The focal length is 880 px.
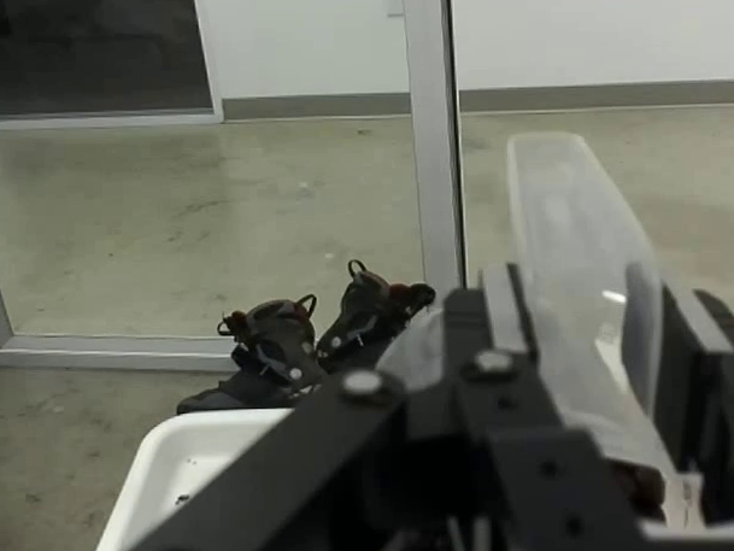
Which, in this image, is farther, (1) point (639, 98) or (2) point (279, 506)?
(1) point (639, 98)

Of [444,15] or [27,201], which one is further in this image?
[27,201]

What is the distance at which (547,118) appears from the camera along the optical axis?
3.278 metres

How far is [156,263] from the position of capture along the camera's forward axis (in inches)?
97.30

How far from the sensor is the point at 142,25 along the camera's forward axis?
3.246m

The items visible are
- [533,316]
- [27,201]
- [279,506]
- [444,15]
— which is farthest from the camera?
[27,201]

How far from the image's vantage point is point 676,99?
317.3 cm

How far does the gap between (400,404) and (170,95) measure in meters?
3.397

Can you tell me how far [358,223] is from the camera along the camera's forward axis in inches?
99.41

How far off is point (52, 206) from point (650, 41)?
2.133 metres

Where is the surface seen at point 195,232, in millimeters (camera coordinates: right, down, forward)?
(-500, -129, 2616)

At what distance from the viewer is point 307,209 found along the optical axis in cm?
267.1

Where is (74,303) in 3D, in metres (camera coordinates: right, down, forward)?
(-0.753, 0.069, 2.328)

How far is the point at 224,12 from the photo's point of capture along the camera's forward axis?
299.1 cm

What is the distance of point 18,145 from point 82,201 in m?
0.771

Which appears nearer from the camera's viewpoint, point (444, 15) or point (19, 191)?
point (444, 15)

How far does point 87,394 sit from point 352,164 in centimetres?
127.1

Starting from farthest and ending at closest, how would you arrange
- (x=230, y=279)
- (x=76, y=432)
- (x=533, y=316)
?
(x=230, y=279) > (x=76, y=432) > (x=533, y=316)

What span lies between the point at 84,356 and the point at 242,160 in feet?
3.896

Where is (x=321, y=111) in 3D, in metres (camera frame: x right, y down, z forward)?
(-0.160, -0.577, 3.090)

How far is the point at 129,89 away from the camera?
11.098ft

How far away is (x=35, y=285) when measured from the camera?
2.435m

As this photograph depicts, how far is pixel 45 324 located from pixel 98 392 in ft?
1.173
